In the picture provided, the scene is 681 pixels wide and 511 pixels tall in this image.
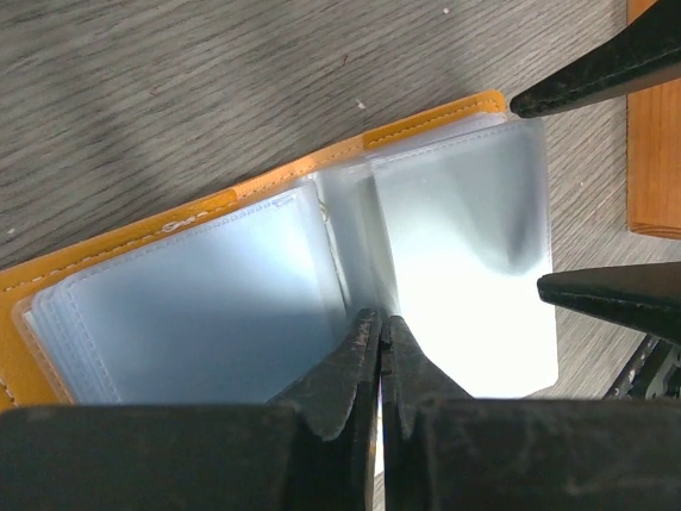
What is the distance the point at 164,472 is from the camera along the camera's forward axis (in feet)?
0.11

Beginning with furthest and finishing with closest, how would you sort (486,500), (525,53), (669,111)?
(669,111)
(525,53)
(486,500)

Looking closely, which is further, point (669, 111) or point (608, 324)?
point (608, 324)

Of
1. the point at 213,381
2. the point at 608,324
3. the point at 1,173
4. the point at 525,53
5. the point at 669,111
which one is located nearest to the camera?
the point at 1,173

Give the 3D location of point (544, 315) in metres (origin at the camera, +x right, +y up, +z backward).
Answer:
(0.070, -0.020, -0.170)

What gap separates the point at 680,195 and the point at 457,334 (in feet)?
0.51

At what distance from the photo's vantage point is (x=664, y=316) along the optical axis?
0.346 ft

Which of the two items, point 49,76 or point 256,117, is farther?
point 256,117

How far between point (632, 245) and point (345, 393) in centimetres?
24.6

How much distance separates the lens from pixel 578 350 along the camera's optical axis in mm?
252

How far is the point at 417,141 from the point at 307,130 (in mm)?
31

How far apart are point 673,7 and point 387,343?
86 millimetres

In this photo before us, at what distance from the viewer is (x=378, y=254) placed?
0.457ft

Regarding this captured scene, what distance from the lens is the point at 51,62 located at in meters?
0.10

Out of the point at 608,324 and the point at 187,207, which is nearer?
the point at 187,207

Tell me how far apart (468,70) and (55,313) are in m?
0.14

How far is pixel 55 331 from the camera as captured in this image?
10.1cm

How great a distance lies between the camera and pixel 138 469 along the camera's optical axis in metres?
0.03

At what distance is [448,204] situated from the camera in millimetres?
142

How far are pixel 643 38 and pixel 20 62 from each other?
0.12 meters

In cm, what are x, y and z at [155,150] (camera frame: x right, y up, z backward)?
(-3.9, 2.2, -11.3)

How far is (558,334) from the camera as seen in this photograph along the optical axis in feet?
0.77

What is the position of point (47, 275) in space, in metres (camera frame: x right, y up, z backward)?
(-0.055, -0.004, -0.102)
